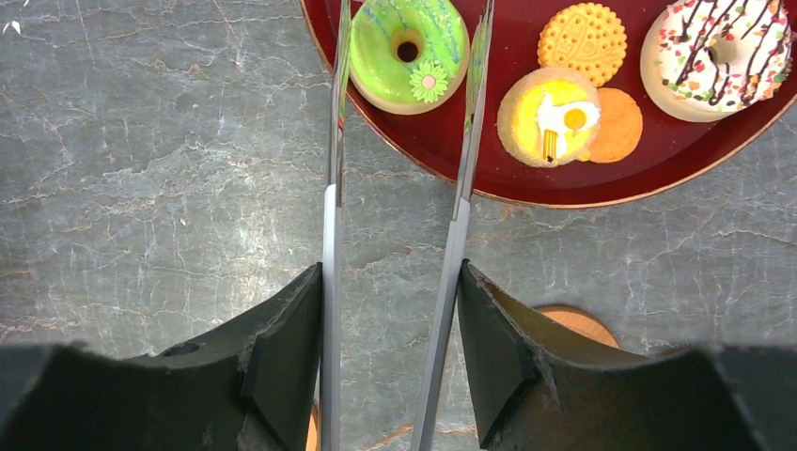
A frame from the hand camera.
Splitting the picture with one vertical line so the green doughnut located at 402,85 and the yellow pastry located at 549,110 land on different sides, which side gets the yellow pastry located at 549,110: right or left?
Right
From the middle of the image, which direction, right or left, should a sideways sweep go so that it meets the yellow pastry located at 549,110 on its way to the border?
Right
